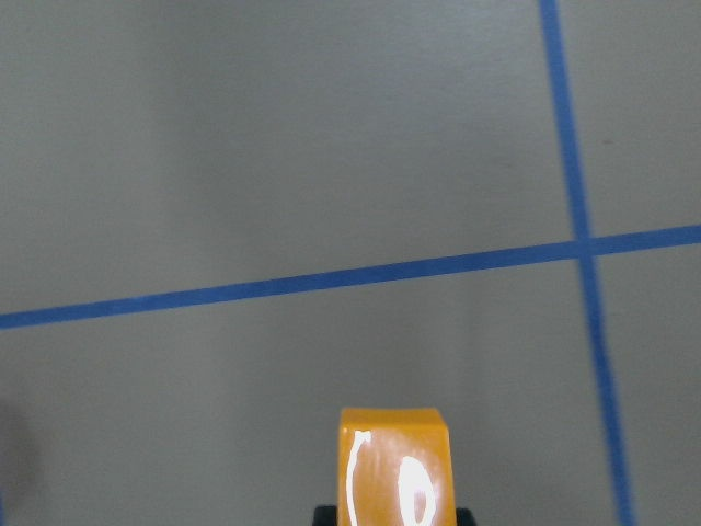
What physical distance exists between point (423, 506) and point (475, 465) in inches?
6.56

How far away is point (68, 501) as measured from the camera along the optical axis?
0.326 m

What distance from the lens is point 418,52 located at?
0.296 meters

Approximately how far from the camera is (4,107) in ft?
1.090

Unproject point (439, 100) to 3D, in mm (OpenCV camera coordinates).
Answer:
(51, -94, 294)

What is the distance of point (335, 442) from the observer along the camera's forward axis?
0.302m

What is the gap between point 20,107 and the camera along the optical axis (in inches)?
13.02

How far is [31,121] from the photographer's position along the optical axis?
330 millimetres

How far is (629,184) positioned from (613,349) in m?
0.092

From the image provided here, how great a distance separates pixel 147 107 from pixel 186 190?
58 millimetres

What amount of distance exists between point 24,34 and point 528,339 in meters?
0.372

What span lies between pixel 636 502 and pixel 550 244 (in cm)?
15.1

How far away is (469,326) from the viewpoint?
0.959 feet

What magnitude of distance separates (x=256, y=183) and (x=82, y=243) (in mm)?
121

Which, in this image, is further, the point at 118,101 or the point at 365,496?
the point at 118,101

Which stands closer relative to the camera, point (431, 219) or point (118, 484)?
point (431, 219)

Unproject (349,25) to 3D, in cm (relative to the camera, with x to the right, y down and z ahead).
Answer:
(-0.1, -14.0, 30.1)

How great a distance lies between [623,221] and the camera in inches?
11.08

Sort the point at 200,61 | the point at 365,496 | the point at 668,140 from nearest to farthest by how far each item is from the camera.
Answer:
the point at 365,496 → the point at 668,140 → the point at 200,61

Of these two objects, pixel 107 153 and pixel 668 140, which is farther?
pixel 107 153

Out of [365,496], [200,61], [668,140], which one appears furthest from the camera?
[200,61]

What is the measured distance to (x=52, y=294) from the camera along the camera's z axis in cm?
32.8

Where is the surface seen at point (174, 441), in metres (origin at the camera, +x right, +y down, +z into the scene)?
(-0.111, 0.112, 0.316)
